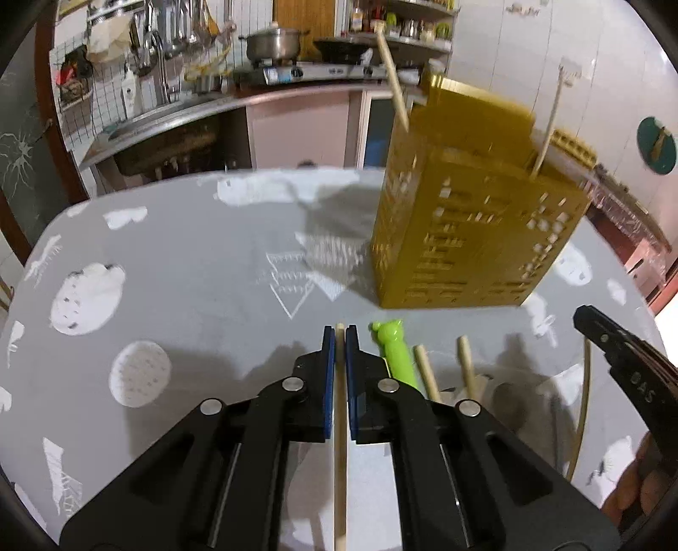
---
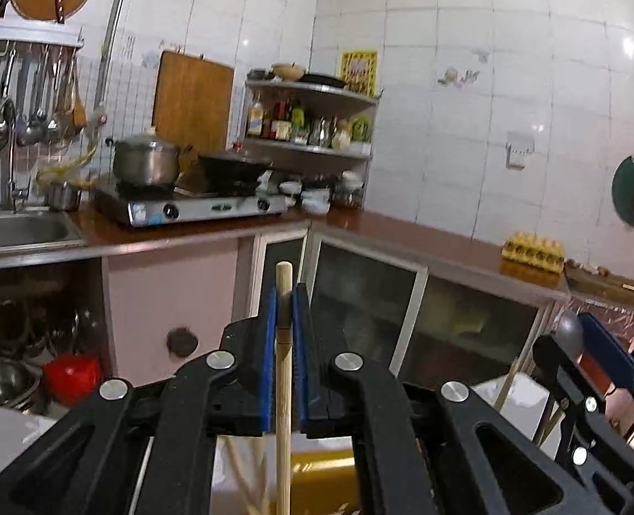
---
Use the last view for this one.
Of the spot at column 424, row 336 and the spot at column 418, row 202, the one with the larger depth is the spot at column 418, row 202.
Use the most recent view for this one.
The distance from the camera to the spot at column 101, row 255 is 770 mm.
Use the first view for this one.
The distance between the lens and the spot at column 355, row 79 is 1039 mm.
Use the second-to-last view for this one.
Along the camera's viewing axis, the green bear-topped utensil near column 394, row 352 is 169 mm out.
